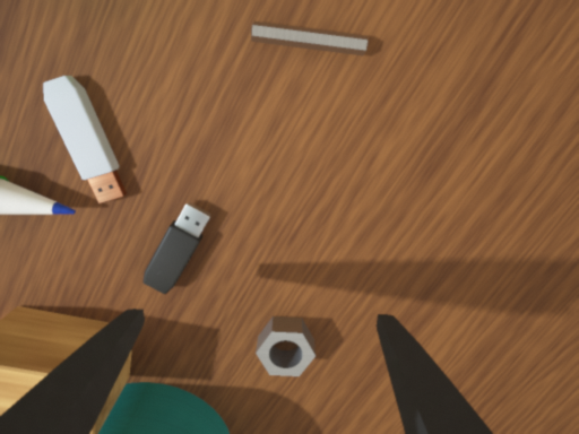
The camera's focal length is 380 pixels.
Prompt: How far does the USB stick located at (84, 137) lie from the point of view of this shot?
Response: Approximately 16.2 centimetres

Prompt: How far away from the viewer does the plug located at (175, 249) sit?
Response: Approximately 17.6 centimetres

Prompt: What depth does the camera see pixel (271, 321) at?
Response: Approximately 19.4 centimetres

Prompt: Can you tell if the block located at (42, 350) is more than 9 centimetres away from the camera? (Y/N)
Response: Y

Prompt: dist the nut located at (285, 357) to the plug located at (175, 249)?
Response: Approximately 8.0 centimetres

